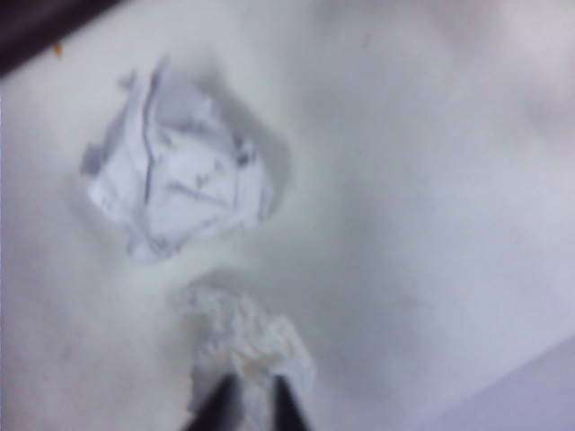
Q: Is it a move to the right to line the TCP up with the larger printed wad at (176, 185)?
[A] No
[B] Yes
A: A
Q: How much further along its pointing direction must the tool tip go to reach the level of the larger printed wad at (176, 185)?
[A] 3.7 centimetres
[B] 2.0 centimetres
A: A
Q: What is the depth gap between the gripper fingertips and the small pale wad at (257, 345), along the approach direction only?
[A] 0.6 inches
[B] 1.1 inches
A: B
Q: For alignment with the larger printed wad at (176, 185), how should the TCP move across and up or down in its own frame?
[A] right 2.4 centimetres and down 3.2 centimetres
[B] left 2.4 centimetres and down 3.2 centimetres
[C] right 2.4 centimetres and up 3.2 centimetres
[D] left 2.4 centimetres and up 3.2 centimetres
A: D
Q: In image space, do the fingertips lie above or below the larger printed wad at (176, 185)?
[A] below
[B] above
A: A
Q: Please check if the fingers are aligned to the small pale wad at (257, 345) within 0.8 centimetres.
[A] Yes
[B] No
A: B
